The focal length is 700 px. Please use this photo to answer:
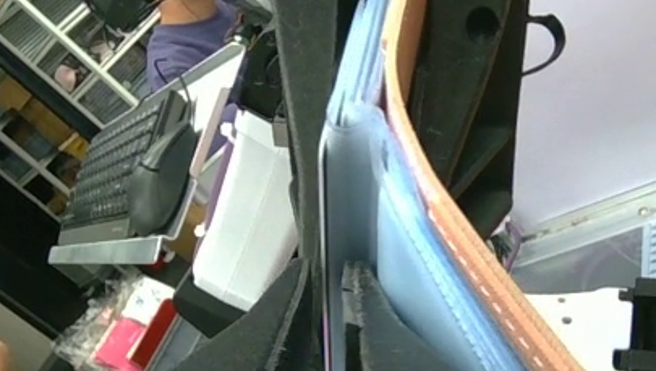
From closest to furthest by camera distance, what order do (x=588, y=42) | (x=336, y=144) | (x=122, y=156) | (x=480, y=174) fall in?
(x=336, y=144), (x=480, y=174), (x=588, y=42), (x=122, y=156)

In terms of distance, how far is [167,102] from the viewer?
651 mm

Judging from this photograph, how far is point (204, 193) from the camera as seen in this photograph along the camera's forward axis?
550 millimetres

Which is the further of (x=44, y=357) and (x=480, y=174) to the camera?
(x=44, y=357)

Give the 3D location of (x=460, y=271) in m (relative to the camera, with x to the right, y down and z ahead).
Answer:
(0.019, 0.012, 0.101)

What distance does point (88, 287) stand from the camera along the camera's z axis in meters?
4.430

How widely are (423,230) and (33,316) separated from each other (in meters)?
4.282

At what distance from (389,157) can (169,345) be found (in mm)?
3665

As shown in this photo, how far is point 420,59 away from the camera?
0.165 meters

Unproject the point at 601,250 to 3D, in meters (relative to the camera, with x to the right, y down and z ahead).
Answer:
(0.276, 0.065, 0.689)

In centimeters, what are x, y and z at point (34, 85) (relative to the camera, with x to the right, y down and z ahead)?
(-177.9, -61.1, 430.3)

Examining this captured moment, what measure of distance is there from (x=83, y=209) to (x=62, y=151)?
4027mm

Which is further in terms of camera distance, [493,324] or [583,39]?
[583,39]

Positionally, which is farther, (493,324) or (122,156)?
(122,156)

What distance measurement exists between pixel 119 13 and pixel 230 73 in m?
0.222

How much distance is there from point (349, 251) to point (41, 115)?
469.4 centimetres

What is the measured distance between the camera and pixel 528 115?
69.7 cm

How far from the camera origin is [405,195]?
0.117 m

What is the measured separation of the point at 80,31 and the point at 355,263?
4422 millimetres

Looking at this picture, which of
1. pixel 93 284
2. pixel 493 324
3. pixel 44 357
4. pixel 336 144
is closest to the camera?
pixel 493 324

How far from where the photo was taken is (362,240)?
13.7 cm

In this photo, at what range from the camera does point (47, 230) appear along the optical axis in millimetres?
4431

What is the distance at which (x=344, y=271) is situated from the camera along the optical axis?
0.449 ft
